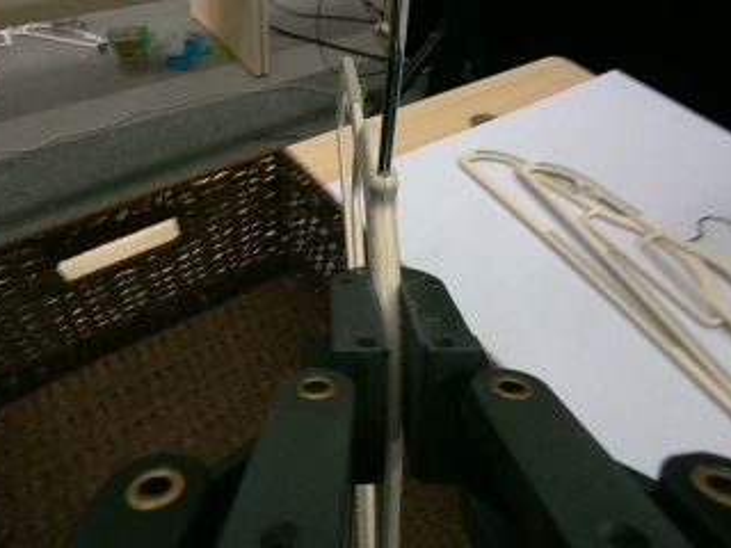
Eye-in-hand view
Depth of the spot at column 67, row 236 from the viewer?
Answer:
29.6 cm.
Which sits further from the lens, the spot at column 419, row 457 or the spot at column 423, row 213?
Answer:
The spot at column 423, row 213.
Let me check the distance from the spot at column 419, row 457 to the spot at column 67, row 236.
Answer:
29.1 cm.
What depth does the camera see the spot at column 129, row 444 at?
Answer:
32.1 cm.
